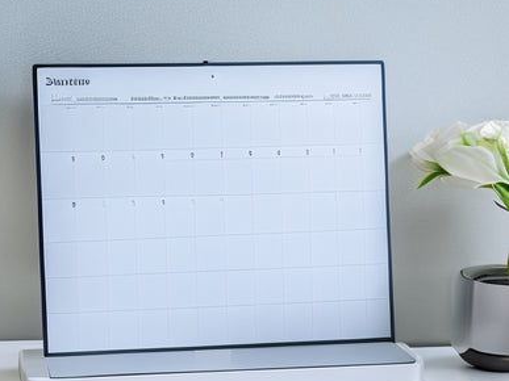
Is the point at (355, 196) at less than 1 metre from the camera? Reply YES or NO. NO
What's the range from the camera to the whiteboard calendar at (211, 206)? About 1.82 metres
